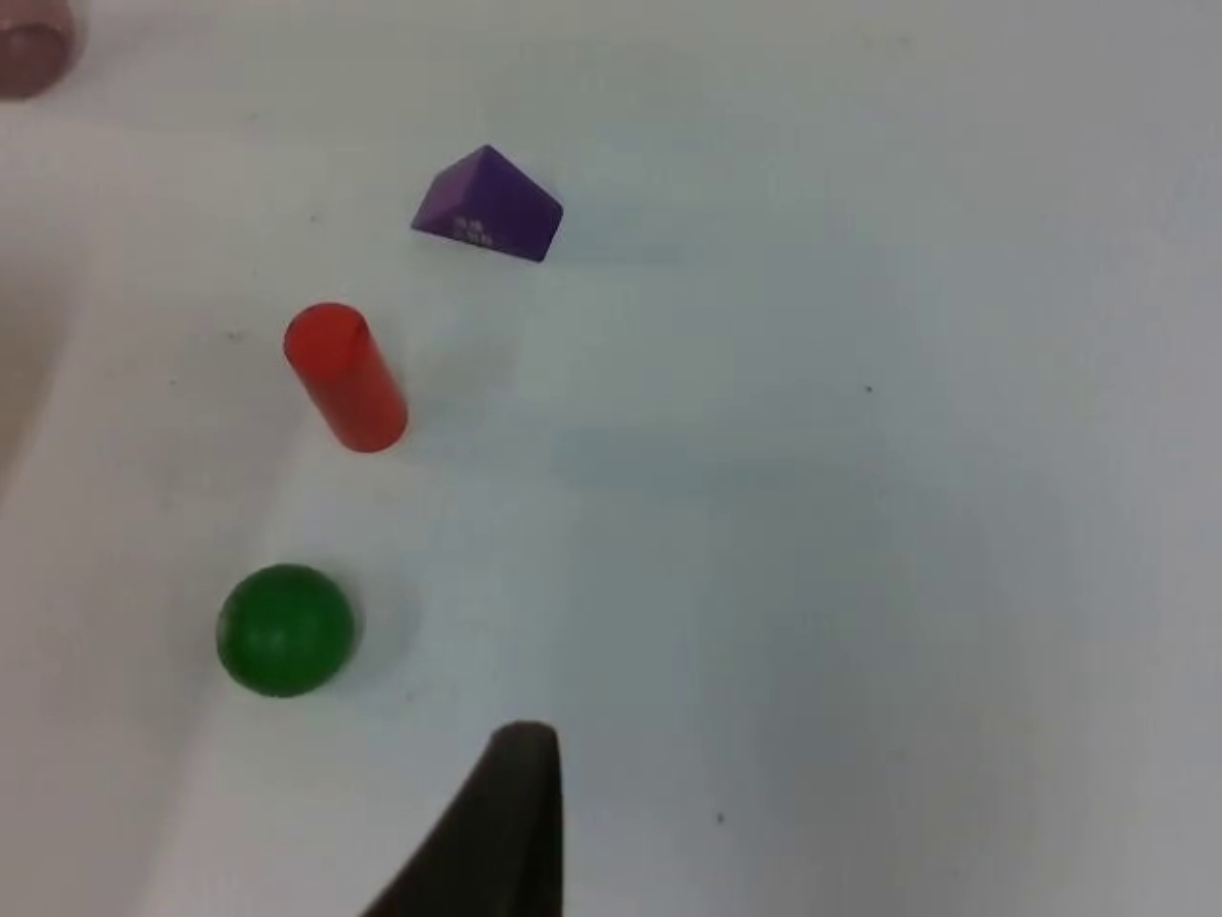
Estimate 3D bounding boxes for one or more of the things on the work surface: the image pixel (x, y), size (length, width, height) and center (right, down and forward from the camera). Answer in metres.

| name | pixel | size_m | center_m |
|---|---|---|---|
| green ball | [287, 629] | [0.041, 0.037, 0.037] | [-0.107, 0.062, 0.394] |
| red cylinder | [331, 346] | [0.031, 0.028, 0.061] | [-0.093, -0.026, 0.423] |
| purple triangular prism | [482, 199] | [0.057, 0.026, 0.034] | [-0.050, -0.101, 0.473] |

